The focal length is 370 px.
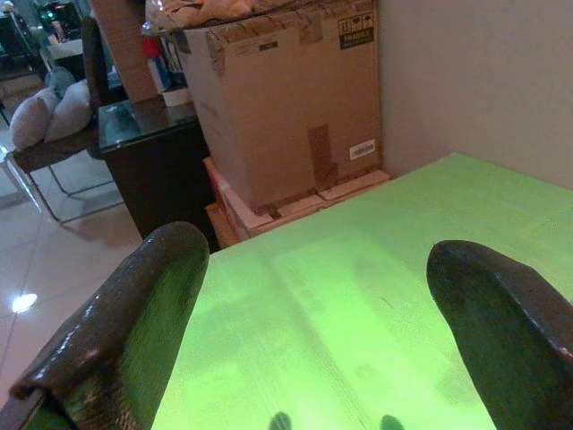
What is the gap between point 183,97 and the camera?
1.068 meters

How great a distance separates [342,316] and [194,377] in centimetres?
15.1

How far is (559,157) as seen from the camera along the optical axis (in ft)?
1.579

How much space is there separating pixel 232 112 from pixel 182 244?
56.3 centimetres

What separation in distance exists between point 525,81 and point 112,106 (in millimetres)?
1161

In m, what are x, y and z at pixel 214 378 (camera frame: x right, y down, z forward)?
(-0.068, 0.147, 0.329)

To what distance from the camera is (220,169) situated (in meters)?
0.866

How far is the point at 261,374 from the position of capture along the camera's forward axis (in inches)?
12.81

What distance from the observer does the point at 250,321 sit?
0.381 meters

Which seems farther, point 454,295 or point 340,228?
point 340,228

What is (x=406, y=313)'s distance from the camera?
1.169ft

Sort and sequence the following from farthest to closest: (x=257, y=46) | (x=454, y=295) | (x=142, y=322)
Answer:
(x=257, y=46) > (x=454, y=295) > (x=142, y=322)

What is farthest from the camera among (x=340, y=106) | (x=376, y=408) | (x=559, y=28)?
(x=340, y=106)

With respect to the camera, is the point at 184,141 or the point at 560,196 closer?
the point at 560,196

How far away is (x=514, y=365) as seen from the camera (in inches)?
2.73

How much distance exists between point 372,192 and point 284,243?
173mm

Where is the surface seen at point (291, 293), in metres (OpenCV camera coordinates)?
(0.002, 0.086, 0.407)

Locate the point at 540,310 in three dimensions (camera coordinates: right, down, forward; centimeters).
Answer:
(4.5, 1.7, 6.6)

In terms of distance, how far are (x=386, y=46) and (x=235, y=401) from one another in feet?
2.084

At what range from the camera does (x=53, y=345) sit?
0.059 m

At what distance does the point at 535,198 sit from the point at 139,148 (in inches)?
32.61

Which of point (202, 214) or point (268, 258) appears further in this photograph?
point (202, 214)

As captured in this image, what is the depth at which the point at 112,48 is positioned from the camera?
1.108 metres
